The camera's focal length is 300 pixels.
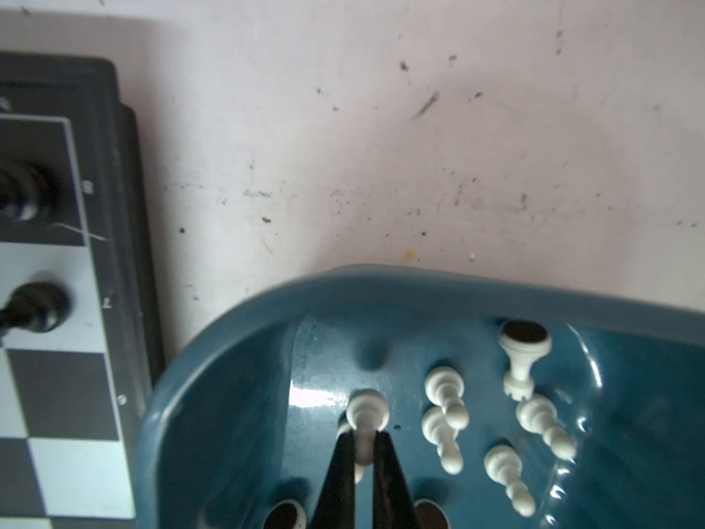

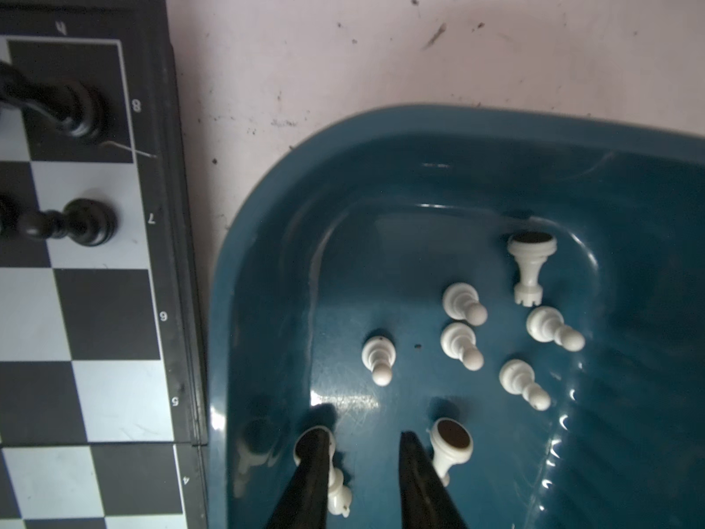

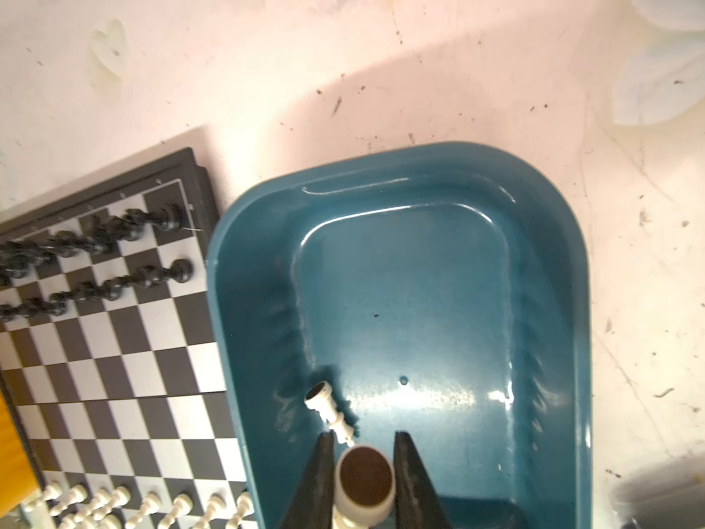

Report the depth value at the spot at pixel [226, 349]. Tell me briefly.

Approximately 15.5 cm.

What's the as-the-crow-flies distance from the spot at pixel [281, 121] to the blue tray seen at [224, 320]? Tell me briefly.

About 12.3 cm apart.

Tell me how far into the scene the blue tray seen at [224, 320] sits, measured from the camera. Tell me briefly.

Close to 15.5 cm.

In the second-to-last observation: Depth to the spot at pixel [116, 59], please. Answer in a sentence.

That's 10.5 cm.

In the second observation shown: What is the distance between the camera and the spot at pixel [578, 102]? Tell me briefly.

Roughly 12.5 cm.

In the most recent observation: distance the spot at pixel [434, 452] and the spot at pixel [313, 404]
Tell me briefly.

Roughly 8.8 cm in a straight line.

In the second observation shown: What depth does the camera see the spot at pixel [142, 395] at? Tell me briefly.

Roughly 12.5 cm.

